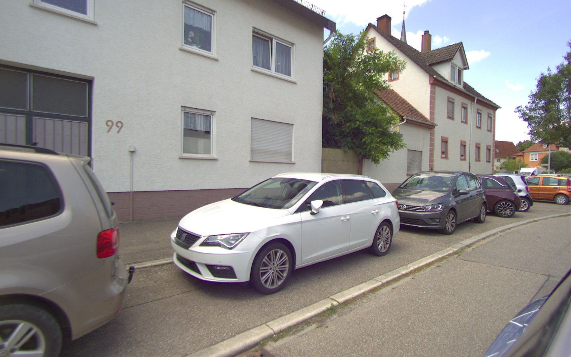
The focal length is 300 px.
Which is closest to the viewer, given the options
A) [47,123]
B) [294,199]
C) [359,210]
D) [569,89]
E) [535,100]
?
[294,199]

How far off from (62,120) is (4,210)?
17.9ft

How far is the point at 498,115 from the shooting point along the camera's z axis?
26221 mm

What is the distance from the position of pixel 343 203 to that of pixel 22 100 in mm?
6995

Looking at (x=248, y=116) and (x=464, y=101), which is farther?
(x=464, y=101)

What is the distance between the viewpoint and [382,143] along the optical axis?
12.3 meters

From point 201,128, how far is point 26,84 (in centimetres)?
399

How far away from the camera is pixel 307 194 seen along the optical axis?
425 centimetres

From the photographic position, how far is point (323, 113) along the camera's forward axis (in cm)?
1251

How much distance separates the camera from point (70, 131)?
6.86 meters

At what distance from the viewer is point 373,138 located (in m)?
12.3

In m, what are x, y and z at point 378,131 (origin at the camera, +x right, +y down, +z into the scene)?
(4.19, -1.81, 12.77)

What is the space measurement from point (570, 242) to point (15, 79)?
12.5m

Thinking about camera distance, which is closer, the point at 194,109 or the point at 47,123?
the point at 47,123

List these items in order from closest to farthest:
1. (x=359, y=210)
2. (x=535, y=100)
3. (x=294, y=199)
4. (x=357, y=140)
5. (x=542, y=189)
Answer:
(x=294, y=199) → (x=359, y=210) → (x=357, y=140) → (x=542, y=189) → (x=535, y=100)

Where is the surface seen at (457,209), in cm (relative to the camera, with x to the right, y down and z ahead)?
(455, 85, 764)

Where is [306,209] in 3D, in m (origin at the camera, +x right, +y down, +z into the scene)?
(0.36, 0.48, 4.26)

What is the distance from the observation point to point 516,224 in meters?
8.85

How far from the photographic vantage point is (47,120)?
21.6ft

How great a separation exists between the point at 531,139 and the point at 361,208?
21.7 metres

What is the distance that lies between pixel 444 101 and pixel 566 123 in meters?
7.85

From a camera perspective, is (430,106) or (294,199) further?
(430,106)

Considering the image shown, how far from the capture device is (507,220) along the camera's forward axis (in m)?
9.41
